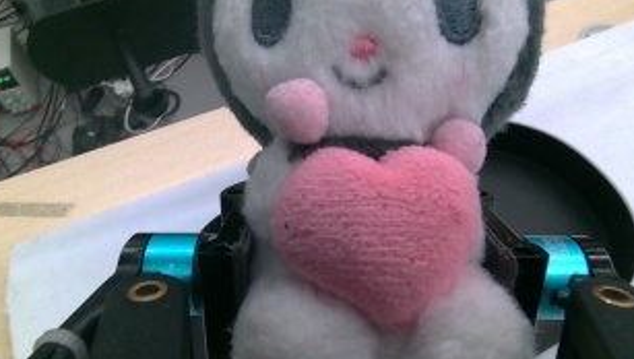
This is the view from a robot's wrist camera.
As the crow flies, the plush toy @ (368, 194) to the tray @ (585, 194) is 30 centimetres.
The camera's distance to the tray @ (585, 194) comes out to 31 centimetres.
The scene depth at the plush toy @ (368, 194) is 7 centimetres.
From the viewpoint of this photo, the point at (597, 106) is 37 centimetres away.
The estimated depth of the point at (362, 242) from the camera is 6 centimetres.
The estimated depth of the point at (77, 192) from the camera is 35 centimetres.
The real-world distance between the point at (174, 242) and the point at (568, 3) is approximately 55 centimetres.
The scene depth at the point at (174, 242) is 9 centimetres.
